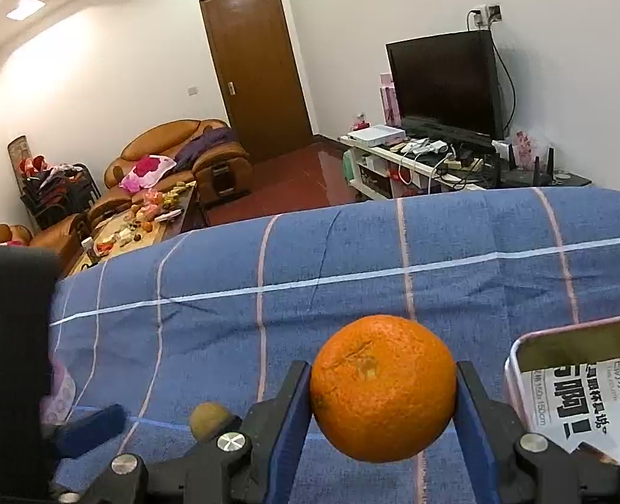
Out of the tin at (605,337) and the spot at (471,139), the one further from the camera is the spot at (471,139).
In this photo, of the orange at (384,397) and the spot at (386,128), the more distant one is the spot at (386,128).
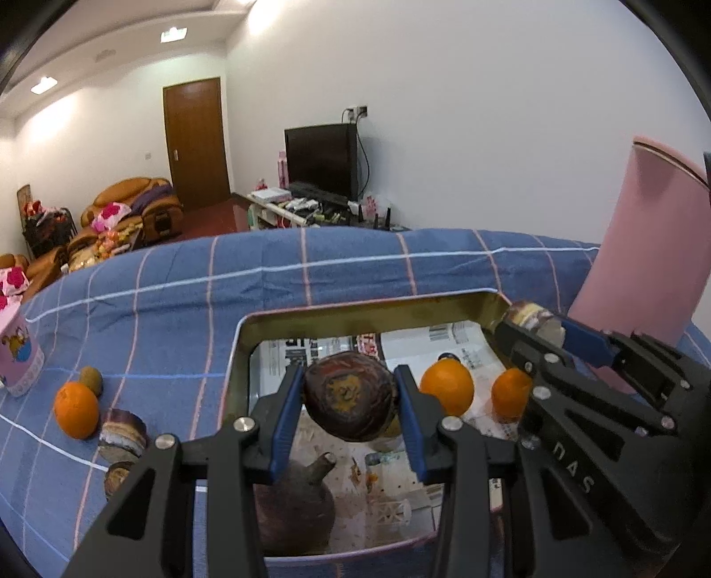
Out of the bed at (177,284) and the black television at (321,160), the one further from the camera is the black television.
In this photo, of the brown wooden door at (195,142) and the tin at (249,329), the more distant one is the brown wooden door.
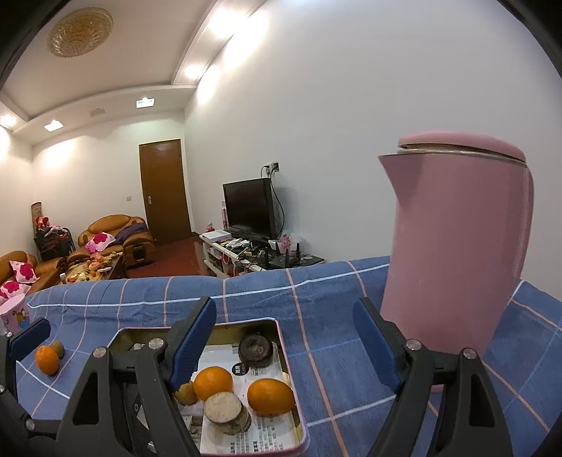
Out of the spot at (144,89) and the spot at (251,399), the one further from the camera is the spot at (144,89).
In this photo, of the spot at (273,327) and the tall pink kettle at (456,246), the more distant one is the spot at (273,327).
